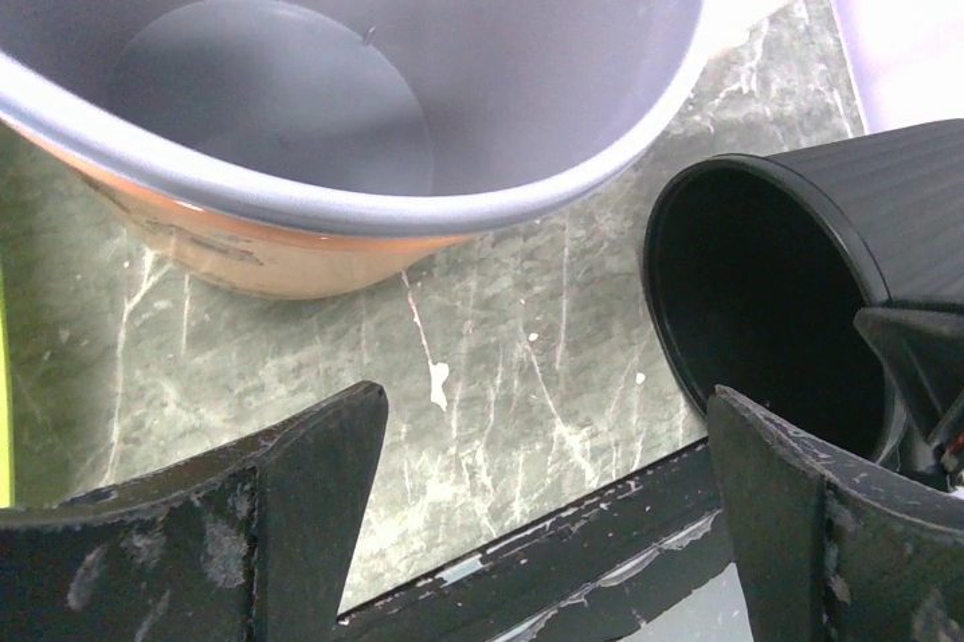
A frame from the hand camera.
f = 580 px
In this image, the depth of the bucket seen at (x=306, y=137) is roughly 38.7 centimetres.
The left/right displacement of the bucket seen at (x=306, y=137) relative to the tool tip is 17.2 centimetres left.
